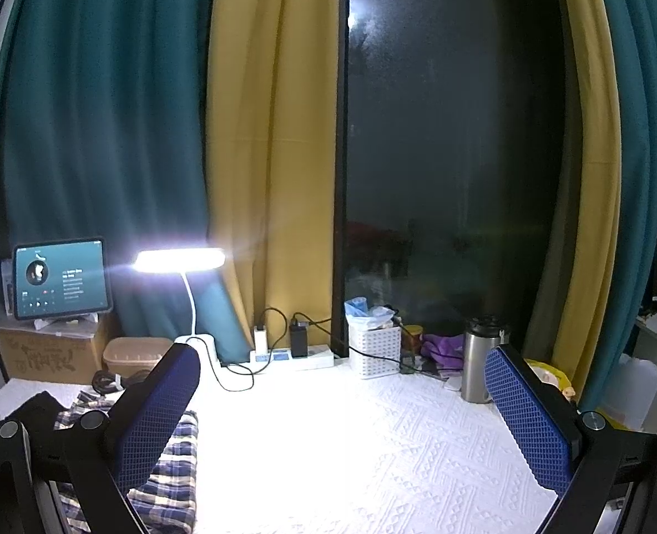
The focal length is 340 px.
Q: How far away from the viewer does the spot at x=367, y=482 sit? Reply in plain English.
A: The spot at x=367, y=482 has a depth from the camera of 16.6in.
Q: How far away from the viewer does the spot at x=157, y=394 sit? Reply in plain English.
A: The spot at x=157, y=394 has a depth from the camera of 3.2in.
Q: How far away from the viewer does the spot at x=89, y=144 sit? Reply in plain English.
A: The spot at x=89, y=144 has a depth from the camera of 22.9in.
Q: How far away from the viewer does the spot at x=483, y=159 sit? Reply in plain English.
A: The spot at x=483, y=159 has a depth from the camera of 30.7in.
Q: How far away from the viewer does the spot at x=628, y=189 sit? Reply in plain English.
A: The spot at x=628, y=189 has a depth from the camera of 24.2in.
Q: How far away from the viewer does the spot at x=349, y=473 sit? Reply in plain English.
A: The spot at x=349, y=473 has a depth from the camera of 17.4in.
